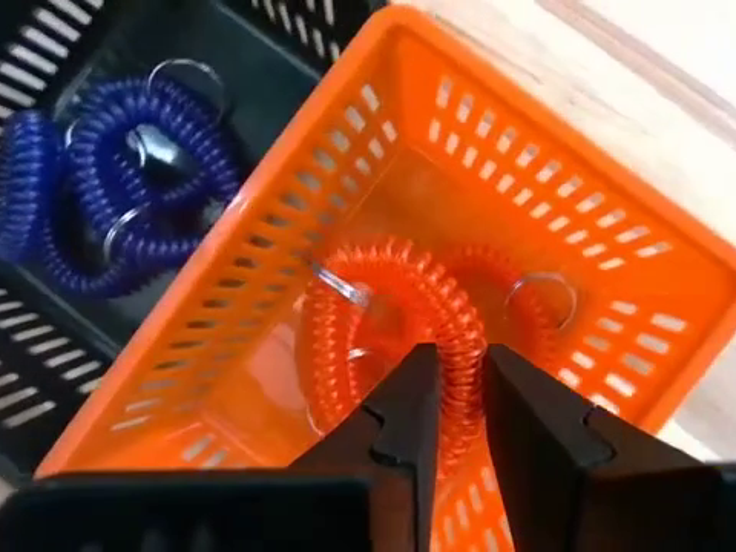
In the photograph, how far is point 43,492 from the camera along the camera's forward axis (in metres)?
0.037

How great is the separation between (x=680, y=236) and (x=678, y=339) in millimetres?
26

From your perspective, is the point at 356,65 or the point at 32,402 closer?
the point at 356,65

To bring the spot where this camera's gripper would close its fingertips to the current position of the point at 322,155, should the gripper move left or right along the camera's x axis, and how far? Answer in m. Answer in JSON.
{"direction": "left", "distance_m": 0.033}

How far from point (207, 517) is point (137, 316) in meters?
0.164

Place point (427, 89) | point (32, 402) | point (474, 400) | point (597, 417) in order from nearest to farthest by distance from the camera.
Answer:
point (597, 417)
point (474, 400)
point (427, 89)
point (32, 402)

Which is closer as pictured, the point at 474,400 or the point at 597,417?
the point at 597,417

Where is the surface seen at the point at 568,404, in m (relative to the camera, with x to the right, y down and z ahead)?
(0.030, 0.019, 0.072)

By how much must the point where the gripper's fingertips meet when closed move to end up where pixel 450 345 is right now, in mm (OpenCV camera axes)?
(-3, -4, 2)

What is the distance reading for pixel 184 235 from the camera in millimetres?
165

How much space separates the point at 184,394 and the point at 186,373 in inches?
0.53

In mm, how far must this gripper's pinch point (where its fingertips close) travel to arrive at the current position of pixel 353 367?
40

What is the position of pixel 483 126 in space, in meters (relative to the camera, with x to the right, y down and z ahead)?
(0.031, -0.040, 0.133)

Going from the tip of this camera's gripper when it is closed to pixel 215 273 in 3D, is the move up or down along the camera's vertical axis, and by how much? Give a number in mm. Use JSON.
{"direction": "up", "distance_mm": 19}

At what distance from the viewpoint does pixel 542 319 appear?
16.0 cm

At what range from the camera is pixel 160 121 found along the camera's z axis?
15.9 centimetres

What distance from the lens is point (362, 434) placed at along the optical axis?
0.066 m

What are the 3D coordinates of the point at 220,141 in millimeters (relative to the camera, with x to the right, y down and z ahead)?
(-47, -43, 165)

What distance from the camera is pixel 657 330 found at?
0.412 ft

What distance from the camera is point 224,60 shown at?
17.9 cm

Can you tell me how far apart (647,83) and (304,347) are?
5.77 inches

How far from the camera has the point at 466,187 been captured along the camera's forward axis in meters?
0.167

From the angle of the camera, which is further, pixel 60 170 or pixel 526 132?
pixel 60 170

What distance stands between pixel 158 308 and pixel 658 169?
6.31 inches

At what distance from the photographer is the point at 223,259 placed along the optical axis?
12.7 centimetres

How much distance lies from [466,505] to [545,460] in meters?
0.101

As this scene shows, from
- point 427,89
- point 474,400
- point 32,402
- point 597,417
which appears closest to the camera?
point 597,417
